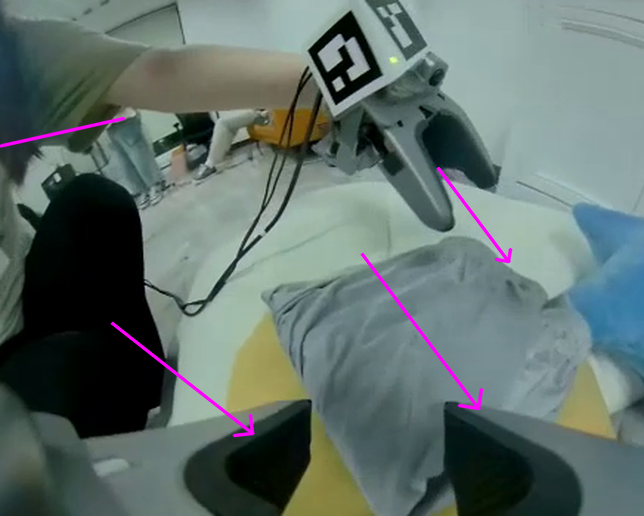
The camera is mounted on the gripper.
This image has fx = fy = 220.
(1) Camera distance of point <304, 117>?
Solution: around 145.3 cm
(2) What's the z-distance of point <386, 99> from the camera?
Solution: around 14.8 cm
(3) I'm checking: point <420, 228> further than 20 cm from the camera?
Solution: yes
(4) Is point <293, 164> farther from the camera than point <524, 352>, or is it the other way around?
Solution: point <293, 164>
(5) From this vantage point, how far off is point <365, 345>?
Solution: around 14.8 cm
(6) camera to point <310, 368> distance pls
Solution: around 15.4 cm
